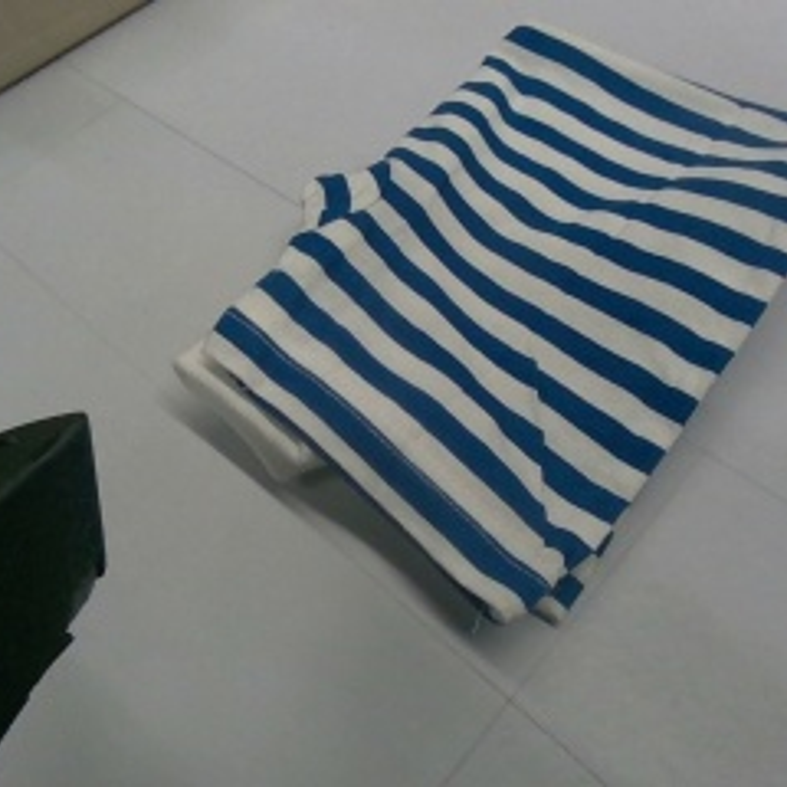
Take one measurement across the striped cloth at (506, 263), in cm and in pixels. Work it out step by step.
True size: about 13.3 cm
Opposite edges: (363, 170), (704, 392)
Apparent size = sqrt((704 - 363)^2 + (392 - 170)^2) = 407 px
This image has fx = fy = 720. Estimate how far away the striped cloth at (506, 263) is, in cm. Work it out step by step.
Distance = focal length * true size / apparent size = 720 * 13.3 / 407 = 23.5 cm
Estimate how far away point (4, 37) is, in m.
0.340
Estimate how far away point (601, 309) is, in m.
0.222
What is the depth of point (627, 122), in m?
0.272
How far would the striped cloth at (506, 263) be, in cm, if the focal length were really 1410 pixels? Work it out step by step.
Distance = focal length * true size / apparent size = 1410 * 13.3 / 407 = 46.1 cm
